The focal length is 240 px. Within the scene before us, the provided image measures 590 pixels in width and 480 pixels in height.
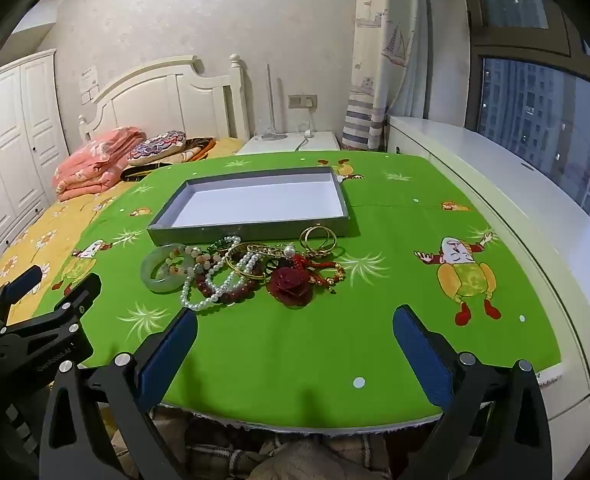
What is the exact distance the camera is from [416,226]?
32.4 cm

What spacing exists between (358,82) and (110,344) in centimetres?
126.6

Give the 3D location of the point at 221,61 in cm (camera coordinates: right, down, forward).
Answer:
(-45.4, -110.8, 111.2)

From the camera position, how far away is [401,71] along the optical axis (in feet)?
2.246

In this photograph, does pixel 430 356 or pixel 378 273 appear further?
pixel 378 273

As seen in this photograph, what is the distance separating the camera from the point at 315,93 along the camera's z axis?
4.067 feet

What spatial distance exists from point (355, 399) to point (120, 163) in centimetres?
161.5

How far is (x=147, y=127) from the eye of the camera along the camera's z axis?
4.383 feet

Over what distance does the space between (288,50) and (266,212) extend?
1.289m

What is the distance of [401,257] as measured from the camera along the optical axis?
27.6 centimetres

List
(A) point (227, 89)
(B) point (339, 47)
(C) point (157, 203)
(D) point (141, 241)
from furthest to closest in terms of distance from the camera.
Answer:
(A) point (227, 89)
(B) point (339, 47)
(C) point (157, 203)
(D) point (141, 241)

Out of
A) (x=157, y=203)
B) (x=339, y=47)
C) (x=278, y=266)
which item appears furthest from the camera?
(x=339, y=47)

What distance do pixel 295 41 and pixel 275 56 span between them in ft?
0.503

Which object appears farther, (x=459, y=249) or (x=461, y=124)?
(x=461, y=124)

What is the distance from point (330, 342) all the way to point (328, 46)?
59.06 inches

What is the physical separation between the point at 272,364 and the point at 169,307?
0.137 metres

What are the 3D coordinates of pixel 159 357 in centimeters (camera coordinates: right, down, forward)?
(-4.9, 4.2, 6.8)

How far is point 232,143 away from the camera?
1300mm

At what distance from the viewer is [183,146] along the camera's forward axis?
1152 millimetres

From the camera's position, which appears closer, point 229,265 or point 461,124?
point 229,265

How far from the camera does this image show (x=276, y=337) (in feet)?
0.682

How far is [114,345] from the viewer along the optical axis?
192 mm

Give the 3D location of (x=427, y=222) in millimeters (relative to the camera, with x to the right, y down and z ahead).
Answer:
(208, -29, 331)
